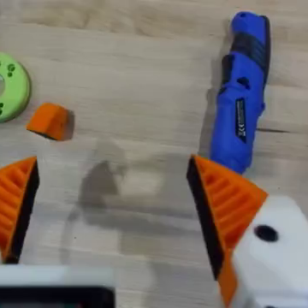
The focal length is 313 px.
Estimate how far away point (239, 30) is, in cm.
37.1
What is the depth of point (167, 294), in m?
0.383
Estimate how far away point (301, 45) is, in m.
0.396
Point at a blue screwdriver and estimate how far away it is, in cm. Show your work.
Pixel: (242, 94)
Edges: (220, 87), (264, 96)
Span in pixels = √((264 − 220)² + (96 − 87)²) = 45 px
Actual span ≈ 4.9 cm
Depth = focal length × actual span / span in pixels = 313 × 4.9 / 45 = 34.1 cm
